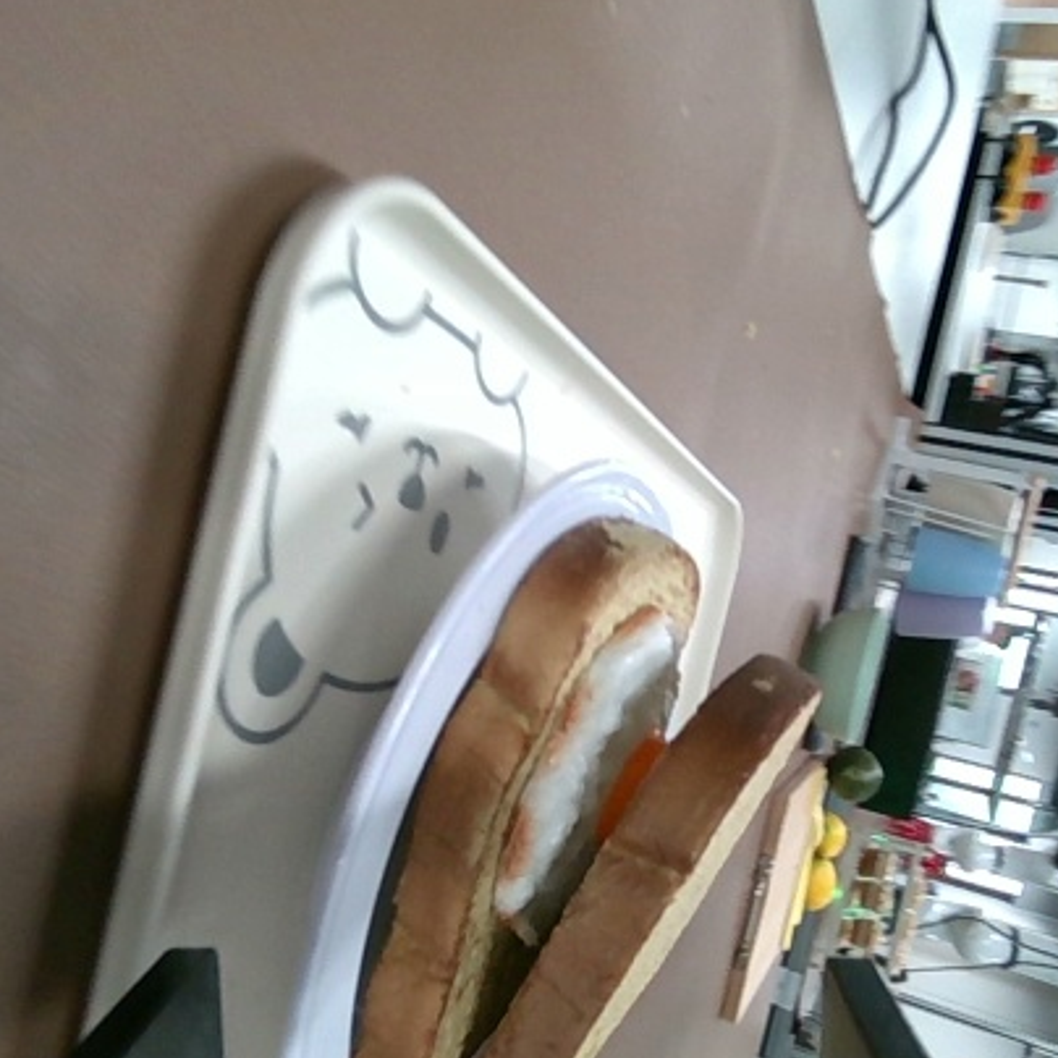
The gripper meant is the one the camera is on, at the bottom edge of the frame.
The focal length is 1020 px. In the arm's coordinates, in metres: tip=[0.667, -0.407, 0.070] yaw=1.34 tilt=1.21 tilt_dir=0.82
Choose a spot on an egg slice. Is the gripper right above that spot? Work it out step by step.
Egg slice: pixel (559, 802)
Going straight down, the gripper lands at: (300, 927)
Gap right in the image ≈ 0.062 m
Gap up in the image ≈ -0.016 m (as if seen from straight overhead; perspective puts the point's pixel above the landing spot)
Image right, in the arm's axes = (cos(yaw), sin(yaw)) = (cos(1.34), sin(1.34)) = (0.229, 0.973)
Image up, in the arm's axes = (-sin(yaw), cos(yaw)) = (-0.973, 0.229)
Move = gap right × image right + gap up × image up = 0.062 × (0.229, 0.973) + (-0.016) × (-0.973, 0.229) = (0.030, 0.057) m
Target = tip + move = (0.667, -0.407) + (0.030, 0.057) = (0.697, -0.350) m
Length of the move = √(0.030² + 0.057²) = 0.064 m
Lined up (within 0.02 m)? 0.064 ≥ 0.02, so no
